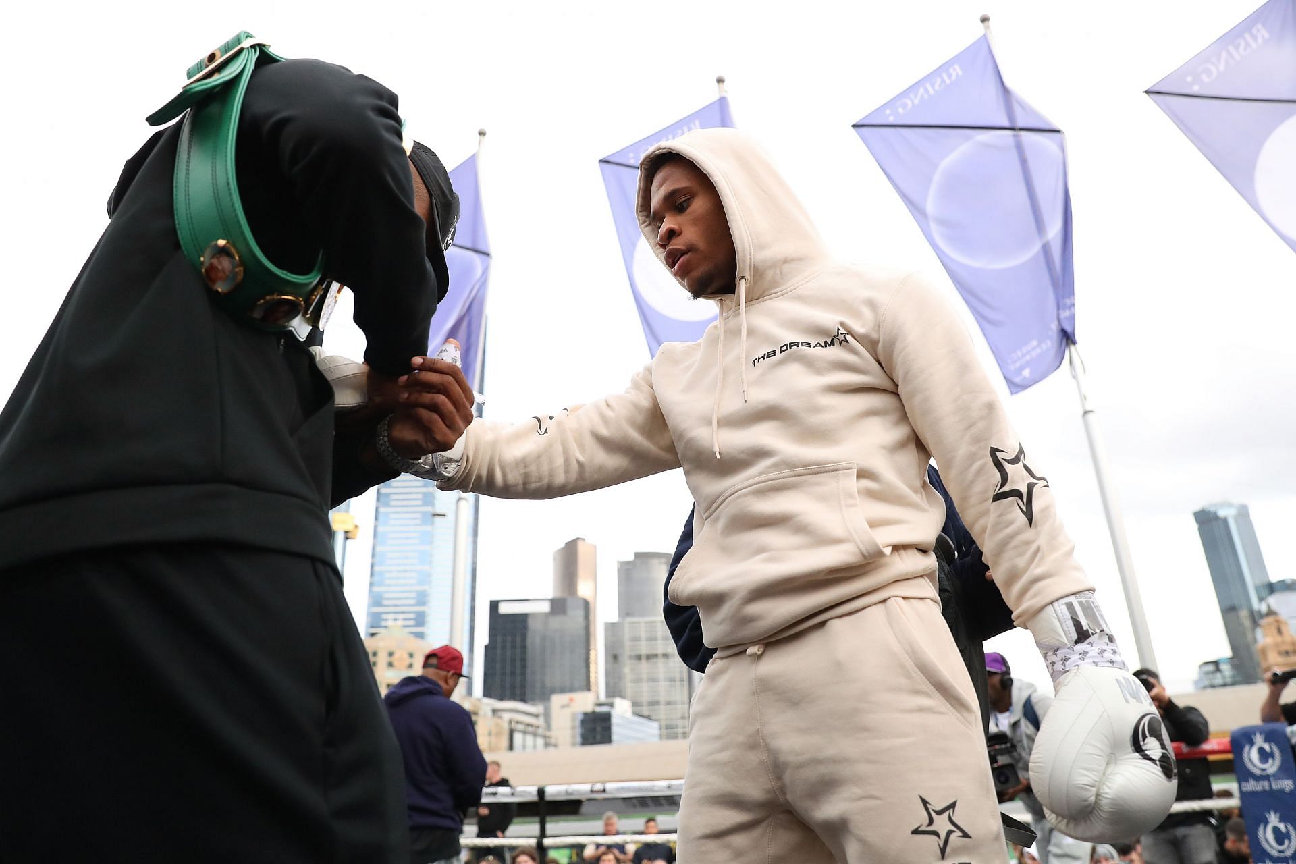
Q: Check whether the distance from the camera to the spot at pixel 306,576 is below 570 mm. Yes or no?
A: no
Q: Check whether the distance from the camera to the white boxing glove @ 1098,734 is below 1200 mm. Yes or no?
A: no
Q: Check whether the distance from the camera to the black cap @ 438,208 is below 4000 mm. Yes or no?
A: yes
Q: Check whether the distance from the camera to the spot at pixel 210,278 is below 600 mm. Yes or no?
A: no
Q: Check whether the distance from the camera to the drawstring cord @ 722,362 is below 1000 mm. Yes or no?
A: no
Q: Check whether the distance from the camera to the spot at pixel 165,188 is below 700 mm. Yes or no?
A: no
